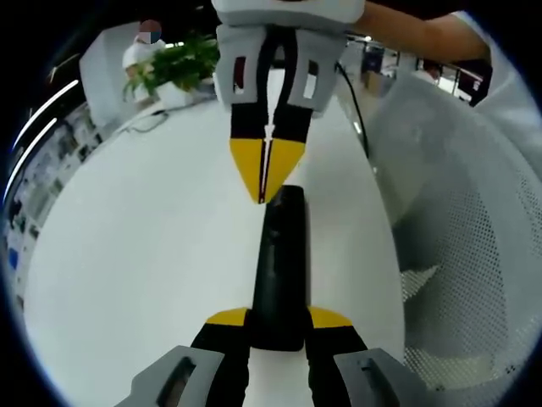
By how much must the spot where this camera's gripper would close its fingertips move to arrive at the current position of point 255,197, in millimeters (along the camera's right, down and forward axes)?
(-15, -64, 2)

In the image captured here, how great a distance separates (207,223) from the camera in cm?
18.4

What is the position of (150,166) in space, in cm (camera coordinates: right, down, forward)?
(-25.3, -9.9, 27.4)

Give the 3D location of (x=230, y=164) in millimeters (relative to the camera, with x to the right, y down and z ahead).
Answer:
(-71, -75, 245)

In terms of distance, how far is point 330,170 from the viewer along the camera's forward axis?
22.4 cm

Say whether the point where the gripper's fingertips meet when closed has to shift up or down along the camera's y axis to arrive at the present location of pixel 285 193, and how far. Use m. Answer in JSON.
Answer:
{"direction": "up", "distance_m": 0.074}

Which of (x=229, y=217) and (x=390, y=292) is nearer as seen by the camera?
(x=390, y=292)

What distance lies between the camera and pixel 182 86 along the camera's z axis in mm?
427

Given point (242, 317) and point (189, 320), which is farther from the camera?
point (189, 320)

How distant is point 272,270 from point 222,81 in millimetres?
135

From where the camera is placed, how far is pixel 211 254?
0.161 m

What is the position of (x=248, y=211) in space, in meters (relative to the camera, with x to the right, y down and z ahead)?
(-0.033, -0.006, 0.190)

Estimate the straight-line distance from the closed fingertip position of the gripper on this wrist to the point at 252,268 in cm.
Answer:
3.5

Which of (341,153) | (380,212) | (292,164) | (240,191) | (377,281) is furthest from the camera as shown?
(341,153)

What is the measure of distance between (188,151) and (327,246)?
289 mm

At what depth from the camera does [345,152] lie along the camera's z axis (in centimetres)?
24.8

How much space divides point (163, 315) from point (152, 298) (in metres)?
0.024

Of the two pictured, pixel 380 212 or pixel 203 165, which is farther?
pixel 203 165

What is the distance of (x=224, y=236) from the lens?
0.173 metres

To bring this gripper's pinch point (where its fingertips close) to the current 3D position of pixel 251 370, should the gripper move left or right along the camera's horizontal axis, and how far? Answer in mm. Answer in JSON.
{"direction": "left", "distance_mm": 20}

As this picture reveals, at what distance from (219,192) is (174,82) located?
0.552 m

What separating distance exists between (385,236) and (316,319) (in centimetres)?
12.2

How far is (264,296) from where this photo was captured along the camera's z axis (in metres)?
0.124

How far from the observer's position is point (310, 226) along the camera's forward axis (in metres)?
0.173

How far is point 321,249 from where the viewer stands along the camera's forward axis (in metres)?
0.158

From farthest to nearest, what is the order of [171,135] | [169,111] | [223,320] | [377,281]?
1. [169,111]
2. [171,135]
3. [377,281]
4. [223,320]
